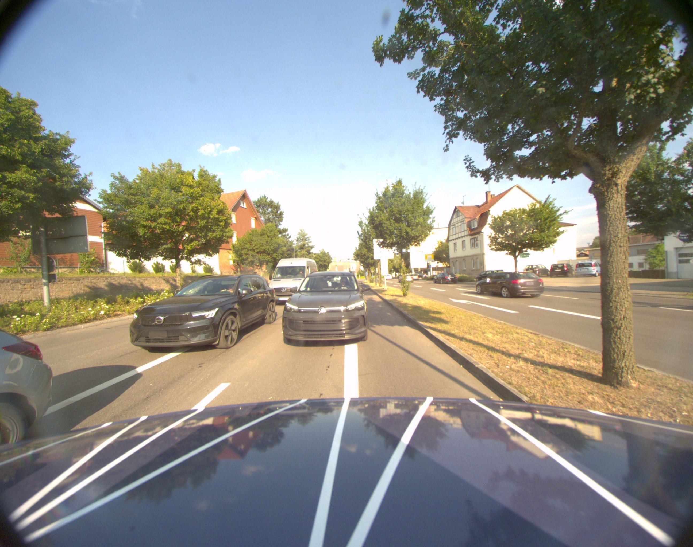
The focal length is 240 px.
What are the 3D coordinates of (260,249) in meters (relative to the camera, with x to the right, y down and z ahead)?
(-8.53, -2.65, 23.82)

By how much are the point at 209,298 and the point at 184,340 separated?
2.72 meters

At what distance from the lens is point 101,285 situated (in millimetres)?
17700

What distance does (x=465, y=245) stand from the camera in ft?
125

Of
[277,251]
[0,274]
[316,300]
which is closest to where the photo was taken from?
[316,300]

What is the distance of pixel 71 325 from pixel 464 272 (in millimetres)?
41373

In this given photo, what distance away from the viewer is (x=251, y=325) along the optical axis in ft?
21.2

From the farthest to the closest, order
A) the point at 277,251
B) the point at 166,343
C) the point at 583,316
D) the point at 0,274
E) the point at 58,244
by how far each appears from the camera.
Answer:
the point at 277,251 → the point at 0,274 → the point at 58,244 → the point at 583,316 → the point at 166,343

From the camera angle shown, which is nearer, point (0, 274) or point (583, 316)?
point (583, 316)

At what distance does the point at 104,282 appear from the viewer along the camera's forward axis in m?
17.8

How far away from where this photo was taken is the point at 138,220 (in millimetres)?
12700

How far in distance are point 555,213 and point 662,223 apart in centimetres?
790

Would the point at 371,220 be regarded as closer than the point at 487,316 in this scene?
No

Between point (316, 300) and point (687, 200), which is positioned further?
point (687, 200)

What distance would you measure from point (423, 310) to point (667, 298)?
11.8 meters

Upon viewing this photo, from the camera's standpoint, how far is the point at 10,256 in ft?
51.2

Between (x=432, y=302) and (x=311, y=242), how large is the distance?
44061mm

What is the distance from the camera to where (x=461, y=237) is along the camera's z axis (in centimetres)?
3891

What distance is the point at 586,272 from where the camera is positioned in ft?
78.2

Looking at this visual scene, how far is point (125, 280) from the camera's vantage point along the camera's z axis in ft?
62.9

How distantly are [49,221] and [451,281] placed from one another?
30.5m

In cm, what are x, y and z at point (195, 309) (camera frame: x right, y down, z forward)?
(-311, 69, 494)

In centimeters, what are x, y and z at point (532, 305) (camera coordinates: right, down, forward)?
(814, 129, 1074)
